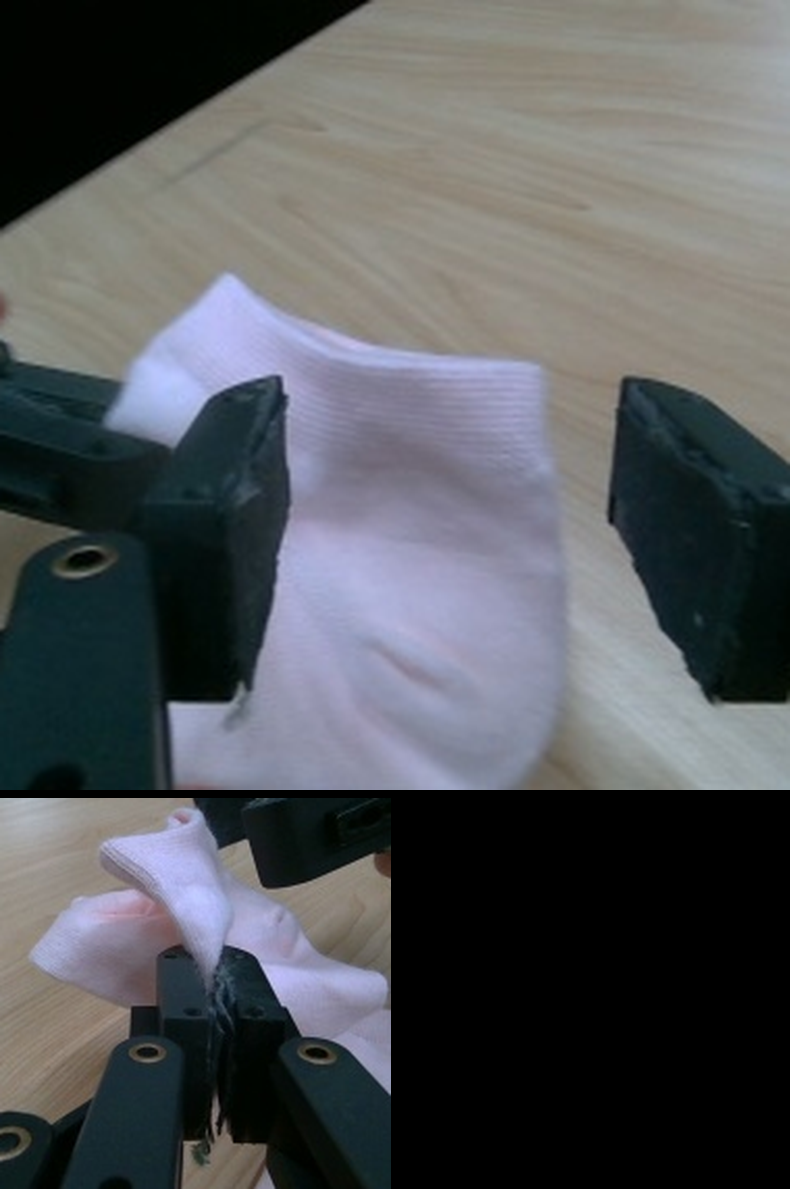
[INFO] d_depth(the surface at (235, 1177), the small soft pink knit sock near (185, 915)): 5.0cm
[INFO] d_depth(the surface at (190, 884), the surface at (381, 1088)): 4.3cm
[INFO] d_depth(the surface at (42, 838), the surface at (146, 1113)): 22.5cm
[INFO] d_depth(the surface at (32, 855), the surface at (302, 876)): 14.8cm
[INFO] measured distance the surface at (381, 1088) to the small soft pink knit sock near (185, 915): 5.6cm
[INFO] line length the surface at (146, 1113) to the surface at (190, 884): 6.6cm
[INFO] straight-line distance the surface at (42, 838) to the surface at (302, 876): 22.1cm
